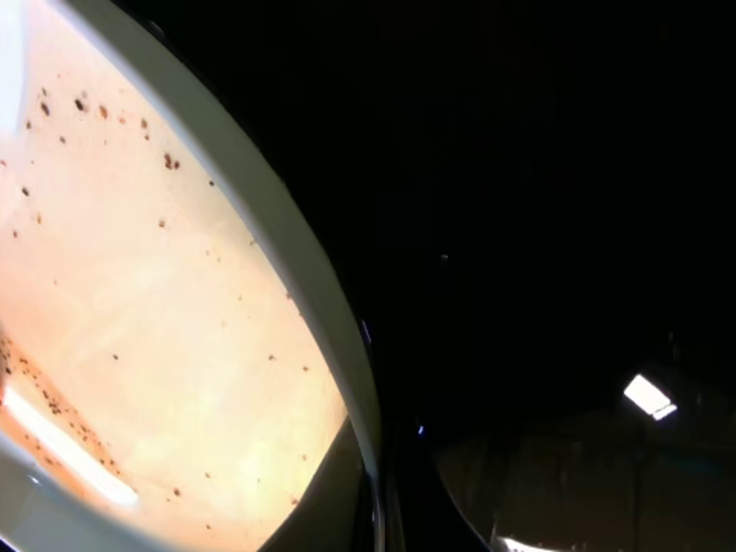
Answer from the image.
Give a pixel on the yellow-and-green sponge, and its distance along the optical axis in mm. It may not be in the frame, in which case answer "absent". absent
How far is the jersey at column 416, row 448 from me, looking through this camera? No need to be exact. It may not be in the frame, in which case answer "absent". absent
